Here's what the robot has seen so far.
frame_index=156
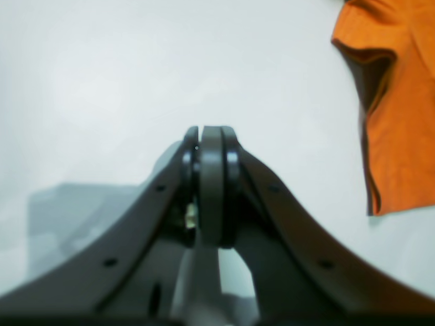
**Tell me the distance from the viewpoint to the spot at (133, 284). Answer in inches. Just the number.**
2.2

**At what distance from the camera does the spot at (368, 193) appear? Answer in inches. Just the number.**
7.8

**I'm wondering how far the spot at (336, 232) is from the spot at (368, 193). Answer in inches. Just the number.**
1.5

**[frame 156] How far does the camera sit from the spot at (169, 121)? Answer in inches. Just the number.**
5.3

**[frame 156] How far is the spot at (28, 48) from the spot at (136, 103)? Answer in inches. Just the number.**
1.8

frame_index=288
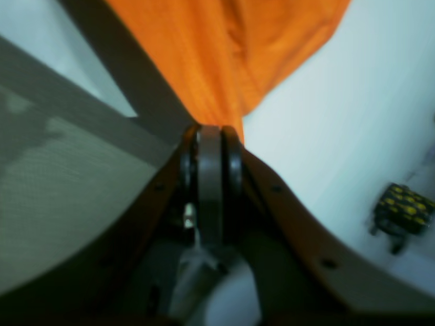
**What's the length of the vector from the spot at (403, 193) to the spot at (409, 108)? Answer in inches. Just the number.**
8.3

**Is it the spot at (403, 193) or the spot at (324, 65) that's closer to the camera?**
spot at (324, 65)

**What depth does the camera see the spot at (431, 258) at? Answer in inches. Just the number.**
57.7

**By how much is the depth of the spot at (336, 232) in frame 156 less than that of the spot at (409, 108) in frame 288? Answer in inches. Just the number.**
11.7

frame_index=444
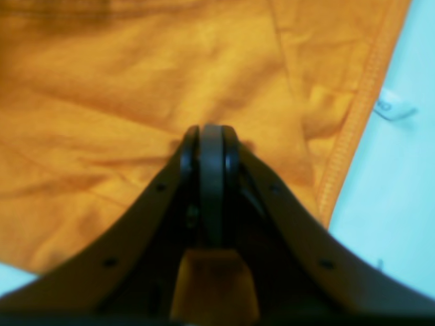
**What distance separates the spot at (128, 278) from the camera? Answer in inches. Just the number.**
2.2

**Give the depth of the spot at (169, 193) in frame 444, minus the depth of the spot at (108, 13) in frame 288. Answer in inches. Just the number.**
-1.5

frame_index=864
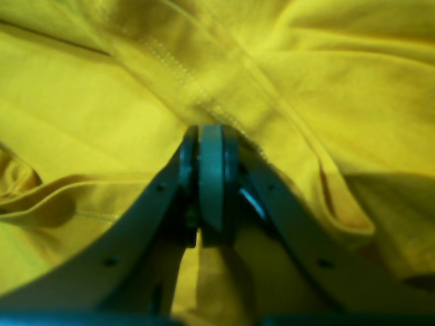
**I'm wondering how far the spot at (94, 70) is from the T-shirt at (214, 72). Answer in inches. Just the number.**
2.7

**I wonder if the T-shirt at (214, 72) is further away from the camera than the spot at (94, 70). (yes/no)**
No.

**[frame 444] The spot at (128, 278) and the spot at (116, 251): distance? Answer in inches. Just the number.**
0.3

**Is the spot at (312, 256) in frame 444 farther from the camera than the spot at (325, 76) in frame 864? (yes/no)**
No.

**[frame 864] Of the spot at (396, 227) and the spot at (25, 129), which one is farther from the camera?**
spot at (25, 129)

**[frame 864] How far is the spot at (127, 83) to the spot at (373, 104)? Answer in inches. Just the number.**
4.3

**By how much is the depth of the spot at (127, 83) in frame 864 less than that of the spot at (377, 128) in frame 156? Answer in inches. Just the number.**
2.0

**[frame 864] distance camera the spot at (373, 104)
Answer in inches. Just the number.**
4.1

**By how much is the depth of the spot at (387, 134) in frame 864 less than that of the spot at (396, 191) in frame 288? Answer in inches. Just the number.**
20.1

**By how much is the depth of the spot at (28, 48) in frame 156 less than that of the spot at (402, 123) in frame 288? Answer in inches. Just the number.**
15.7

